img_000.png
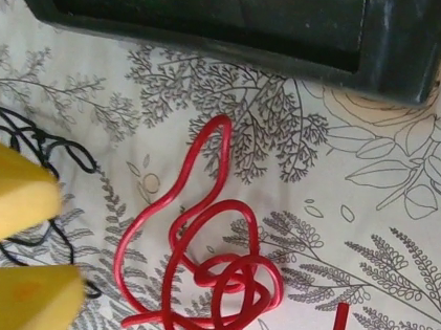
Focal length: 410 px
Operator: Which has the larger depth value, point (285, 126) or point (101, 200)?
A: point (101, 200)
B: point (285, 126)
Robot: A
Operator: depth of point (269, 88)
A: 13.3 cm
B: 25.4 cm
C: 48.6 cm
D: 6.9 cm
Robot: A
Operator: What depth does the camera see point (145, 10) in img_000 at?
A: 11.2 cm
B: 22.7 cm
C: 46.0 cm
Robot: A
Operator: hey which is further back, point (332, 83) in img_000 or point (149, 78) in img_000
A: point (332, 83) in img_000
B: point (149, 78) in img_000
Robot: B
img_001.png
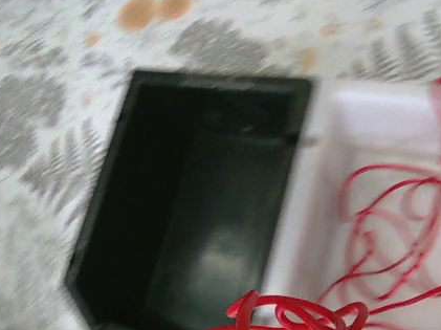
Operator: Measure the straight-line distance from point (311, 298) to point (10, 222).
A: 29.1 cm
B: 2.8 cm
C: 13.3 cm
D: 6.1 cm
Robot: A
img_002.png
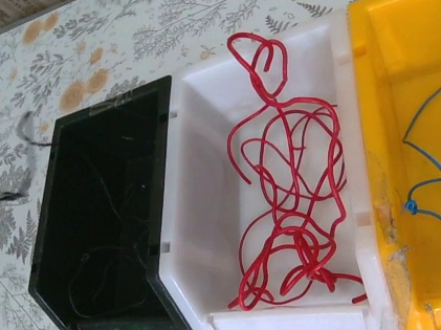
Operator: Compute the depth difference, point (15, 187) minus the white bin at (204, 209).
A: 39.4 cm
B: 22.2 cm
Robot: B
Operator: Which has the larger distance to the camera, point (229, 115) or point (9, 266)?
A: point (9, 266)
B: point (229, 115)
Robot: A
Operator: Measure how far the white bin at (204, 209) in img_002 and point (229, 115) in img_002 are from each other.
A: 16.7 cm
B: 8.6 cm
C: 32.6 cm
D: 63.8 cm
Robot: B
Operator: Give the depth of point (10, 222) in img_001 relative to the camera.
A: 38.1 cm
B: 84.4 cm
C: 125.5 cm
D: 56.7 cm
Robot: A
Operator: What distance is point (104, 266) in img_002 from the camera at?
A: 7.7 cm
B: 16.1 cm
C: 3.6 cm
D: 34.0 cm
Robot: D
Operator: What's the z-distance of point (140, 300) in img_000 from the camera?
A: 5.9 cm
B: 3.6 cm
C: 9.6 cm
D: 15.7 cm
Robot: D
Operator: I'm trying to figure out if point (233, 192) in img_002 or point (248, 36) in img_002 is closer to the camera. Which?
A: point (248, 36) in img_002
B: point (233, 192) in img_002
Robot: A
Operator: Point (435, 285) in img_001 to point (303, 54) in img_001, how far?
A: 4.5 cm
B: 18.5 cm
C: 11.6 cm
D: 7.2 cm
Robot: B
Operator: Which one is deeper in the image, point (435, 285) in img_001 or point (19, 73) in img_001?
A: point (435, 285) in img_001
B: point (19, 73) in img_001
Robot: B
